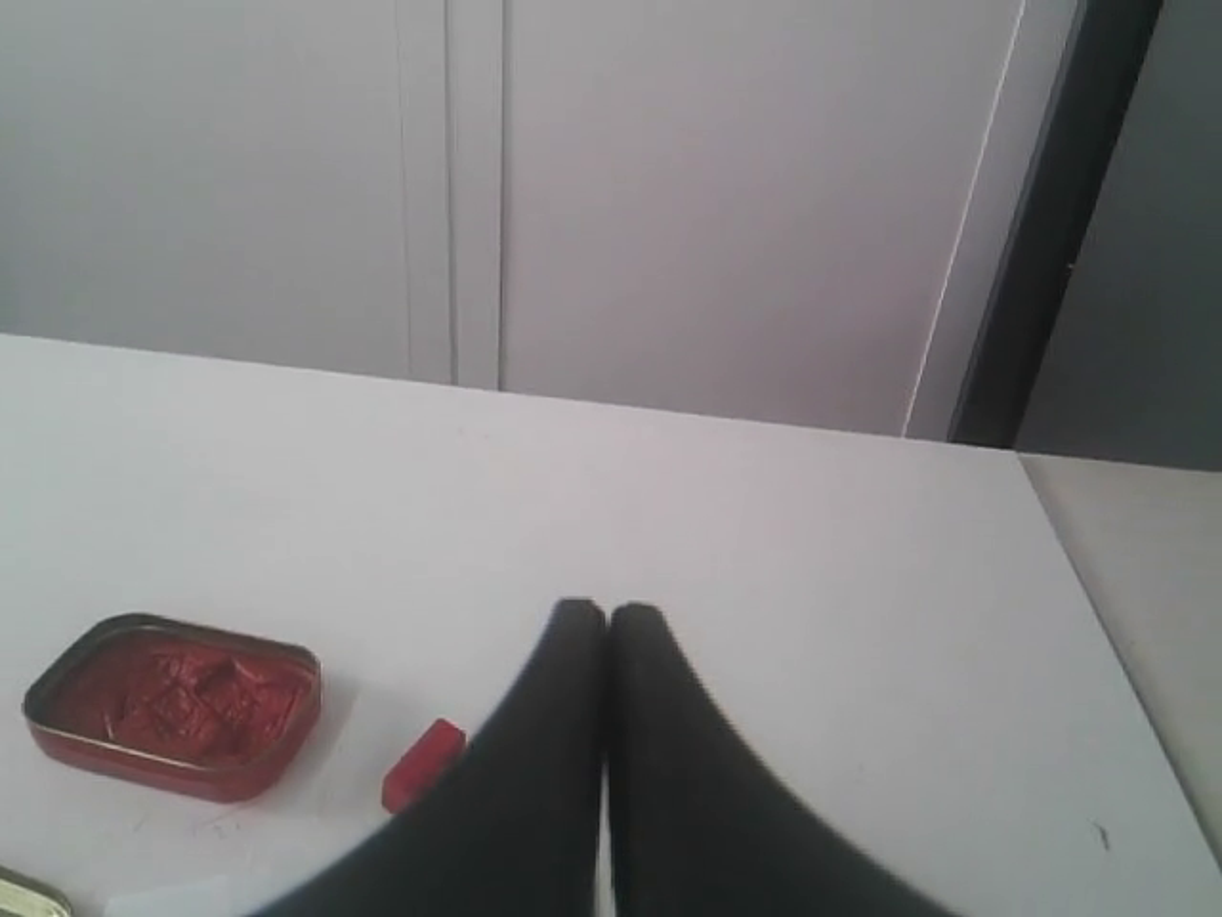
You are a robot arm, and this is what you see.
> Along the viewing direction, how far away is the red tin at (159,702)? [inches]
About 18.8 in from the camera.
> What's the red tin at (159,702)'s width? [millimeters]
Approximately 88 mm.
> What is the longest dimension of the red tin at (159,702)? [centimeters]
Roughly 14.0 cm.
